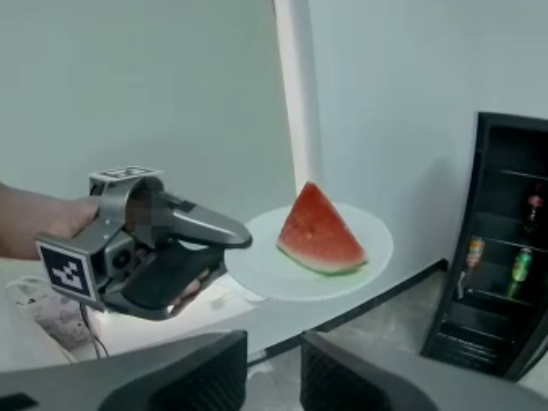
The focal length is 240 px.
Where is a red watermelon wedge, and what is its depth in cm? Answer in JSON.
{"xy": [316, 234], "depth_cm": 18.8}
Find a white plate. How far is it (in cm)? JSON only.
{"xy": [257, 267], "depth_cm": 20.1}
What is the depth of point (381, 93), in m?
0.83
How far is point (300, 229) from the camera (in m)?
0.20
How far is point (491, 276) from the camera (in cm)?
83.7
